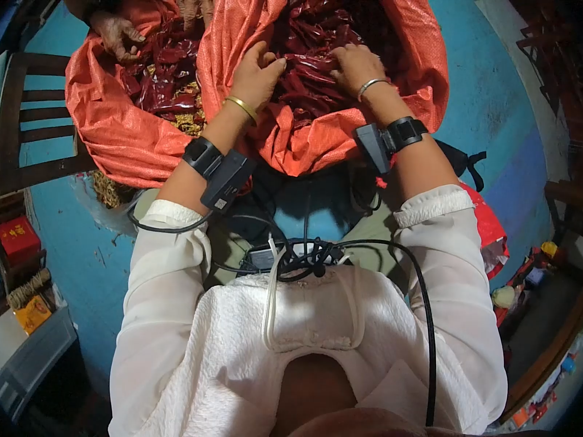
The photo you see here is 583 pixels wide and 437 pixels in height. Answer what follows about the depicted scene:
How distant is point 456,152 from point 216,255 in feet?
3.064

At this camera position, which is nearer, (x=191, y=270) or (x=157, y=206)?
(x=157, y=206)

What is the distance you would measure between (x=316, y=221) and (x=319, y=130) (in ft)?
1.512

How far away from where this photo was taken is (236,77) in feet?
0.776

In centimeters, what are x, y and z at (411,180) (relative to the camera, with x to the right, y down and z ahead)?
(14.9, -4.6, 24.6)

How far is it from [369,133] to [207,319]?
0.962 feet

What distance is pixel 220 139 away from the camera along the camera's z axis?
24.0 cm

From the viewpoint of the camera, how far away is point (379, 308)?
0.708 feet

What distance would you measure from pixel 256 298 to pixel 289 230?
51.7 centimetres

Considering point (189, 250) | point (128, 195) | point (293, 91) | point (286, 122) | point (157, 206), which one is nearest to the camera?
point (157, 206)

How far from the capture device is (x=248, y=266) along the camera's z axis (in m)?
0.332

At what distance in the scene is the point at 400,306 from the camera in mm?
195

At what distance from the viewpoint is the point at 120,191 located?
1.812 feet

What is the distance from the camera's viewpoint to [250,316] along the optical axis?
20.6 cm

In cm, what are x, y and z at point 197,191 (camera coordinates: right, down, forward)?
(-10.8, -3.1, 24.3)

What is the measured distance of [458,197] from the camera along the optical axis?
211 millimetres

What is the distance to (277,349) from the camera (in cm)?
17.1

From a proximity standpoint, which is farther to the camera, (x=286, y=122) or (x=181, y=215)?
(x=286, y=122)

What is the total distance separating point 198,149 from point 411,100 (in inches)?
11.96

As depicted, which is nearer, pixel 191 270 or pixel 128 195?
pixel 191 270

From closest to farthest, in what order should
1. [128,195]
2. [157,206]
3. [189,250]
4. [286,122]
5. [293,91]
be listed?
[157,206]
[189,250]
[286,122]
[293,91]
[128,195]

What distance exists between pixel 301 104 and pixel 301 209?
0.415 m

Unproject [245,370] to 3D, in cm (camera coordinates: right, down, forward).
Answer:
(-3.8, 12.9, 15.5)
